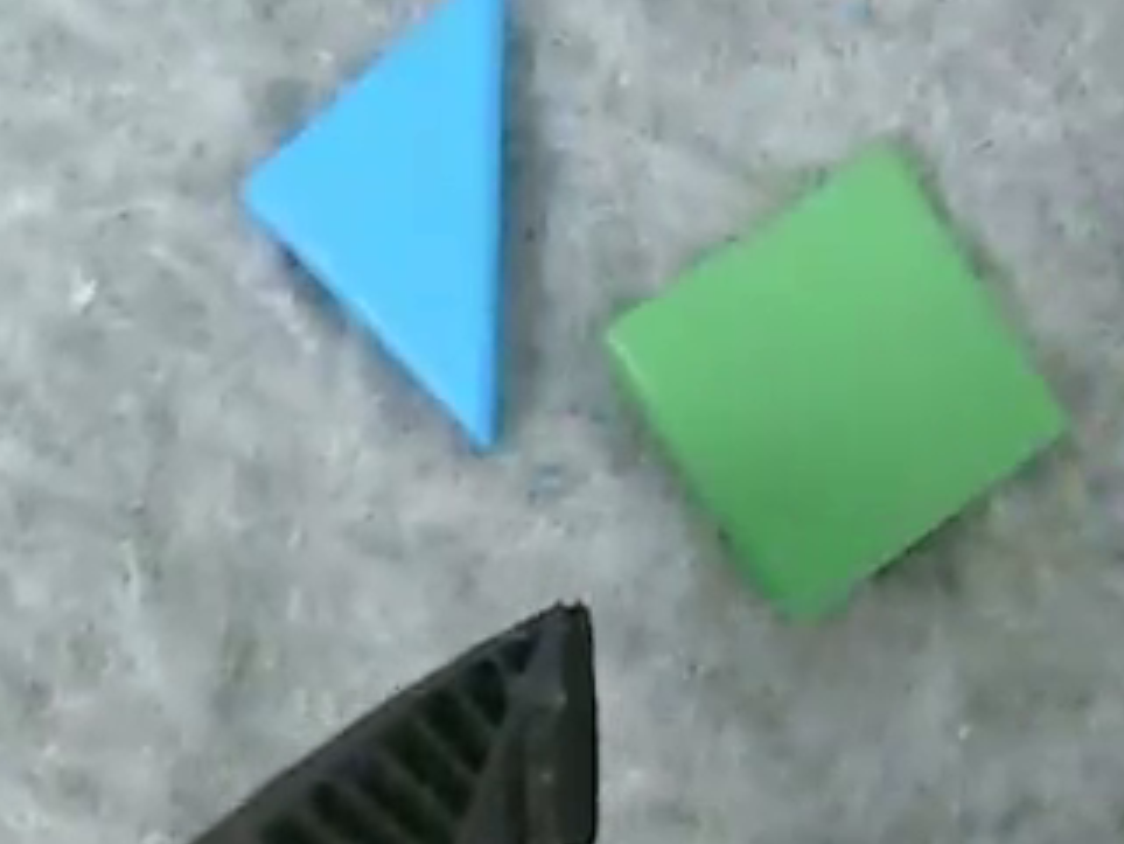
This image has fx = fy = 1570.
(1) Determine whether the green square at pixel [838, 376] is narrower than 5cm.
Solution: yes
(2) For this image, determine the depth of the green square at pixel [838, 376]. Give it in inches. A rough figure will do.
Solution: 6in
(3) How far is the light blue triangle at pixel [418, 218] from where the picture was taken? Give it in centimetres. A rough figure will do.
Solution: 15cm
